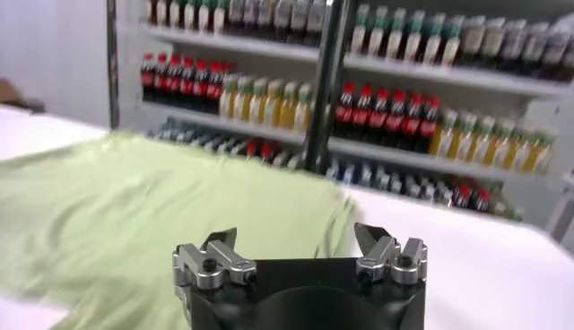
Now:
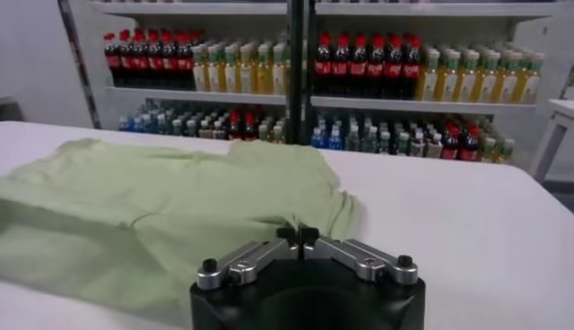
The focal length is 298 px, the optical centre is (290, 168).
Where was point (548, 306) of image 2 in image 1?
out of view
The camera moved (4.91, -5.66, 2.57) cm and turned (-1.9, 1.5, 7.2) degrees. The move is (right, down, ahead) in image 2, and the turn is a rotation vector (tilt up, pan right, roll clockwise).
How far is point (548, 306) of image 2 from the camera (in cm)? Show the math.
Match in image 1: out of view, so can't triangulate
Estimated depth ≈ 29.2 cm
